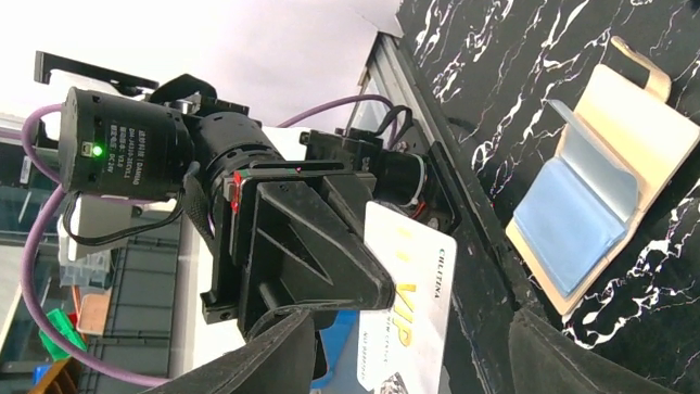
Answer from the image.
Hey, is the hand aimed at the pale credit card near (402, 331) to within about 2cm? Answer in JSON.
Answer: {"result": false}
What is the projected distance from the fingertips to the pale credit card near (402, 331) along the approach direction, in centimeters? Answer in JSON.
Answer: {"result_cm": 1.2}
